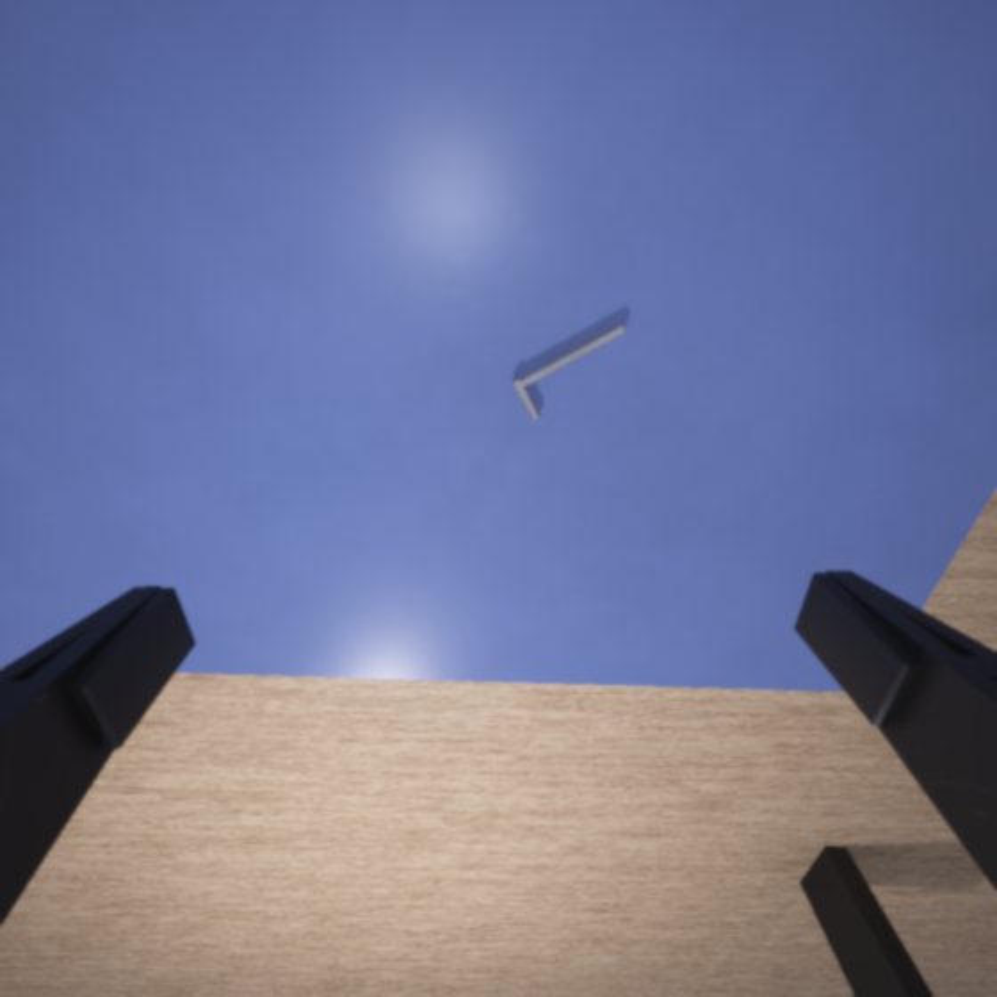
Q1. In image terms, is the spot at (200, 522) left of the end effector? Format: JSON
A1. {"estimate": true}

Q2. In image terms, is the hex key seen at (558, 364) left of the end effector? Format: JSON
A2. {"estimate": false}

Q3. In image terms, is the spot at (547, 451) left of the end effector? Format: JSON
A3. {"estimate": false}

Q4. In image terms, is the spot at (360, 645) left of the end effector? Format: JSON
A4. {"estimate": true}

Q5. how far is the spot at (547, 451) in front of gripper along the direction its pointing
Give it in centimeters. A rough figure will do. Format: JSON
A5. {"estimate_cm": 30}

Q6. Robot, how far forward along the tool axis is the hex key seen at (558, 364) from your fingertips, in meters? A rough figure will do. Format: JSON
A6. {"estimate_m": 0.29}

